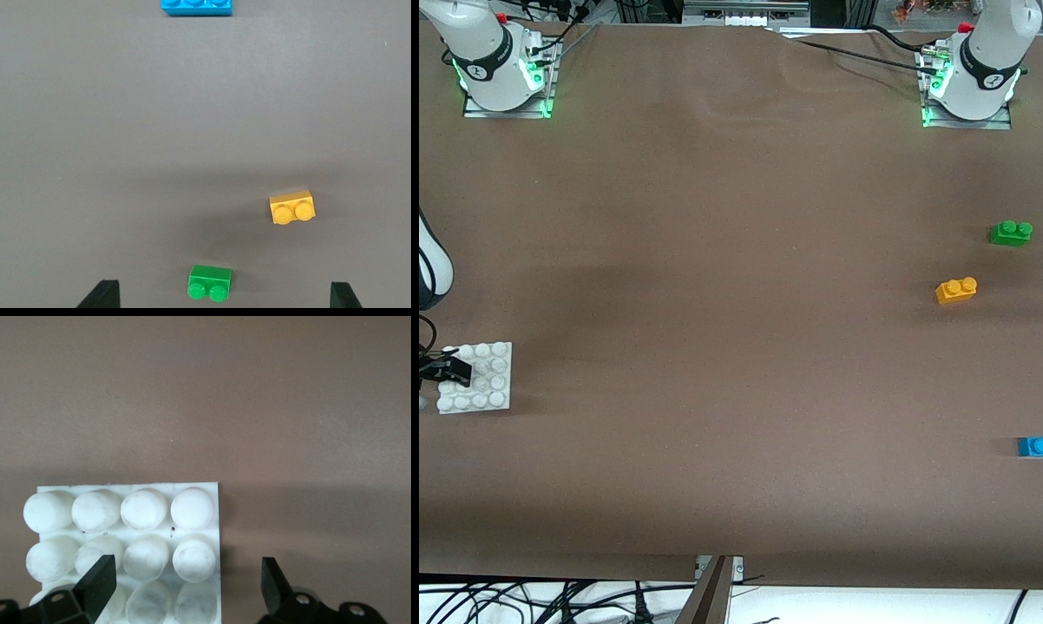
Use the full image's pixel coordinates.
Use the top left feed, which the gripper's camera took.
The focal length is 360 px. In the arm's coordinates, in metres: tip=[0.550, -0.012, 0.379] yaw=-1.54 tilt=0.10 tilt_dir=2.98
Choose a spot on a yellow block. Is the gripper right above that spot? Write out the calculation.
Yellow block: pixel (291, 208)
Spot straight below the gripper: (247, 149)
Offset right in the image ≈ 0.064 m
Offset up in the image ≈ -0.078 m
Image right, in the arm's axes = (cos(yaw), sin(yaw)) = (cos(-1.54), sin(-1.54)) = (0.031, -1.000)
Image up, in the arm's axes = (-sin(yaw), cos(yaw)) = (1.000, 0.031)
Move = offset right × image right + offset up × image up = 0.064 × (0.031, -1.000) + (-0.078) × (1.000, 0.031) = (-0.076, -0.066) m
New position = tip + move = (0.550, -0.012) + (-0.076, -0.066) = (0.474, -0.078) m
Length of the move = √((-0.076)² + (-0.066)²) = 0.101 m
Lined up (within 0.02 m)? 0.101 ≥ 0.02, so no
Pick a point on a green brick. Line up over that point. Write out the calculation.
Green brick: pixel (211, 282)
Spot straight below the gripper: (247, 149)
Offset right in the image ≈ -0.057 m
Offset up in the image ≈ -0.196 m
Image right, in the arm's axes = (cos(yaw), sin(yaw)) = (cos(-1.54), sin(-1.54)) = (0.031, -1.000)
Image up, in the arm's axes = (-sin(yaw), cos(yaw)) = (1.000, 0.031)
Move = offset right × image right + offset up × image up = -0.057 × (0.031, -1.000) + (-0.196) × (1.000, 0.031) = (-0.198, 0.051) m
New position = tip + move = (0.550, -0.012) + (-0.198, 0.051) = (0.352, 0.039) m
Length of the move = √((-0.198)² + 0.051²) = 0.204 m
Lined up before the move (within 0.02 m)? 0.204 ≥ 0.02, so no
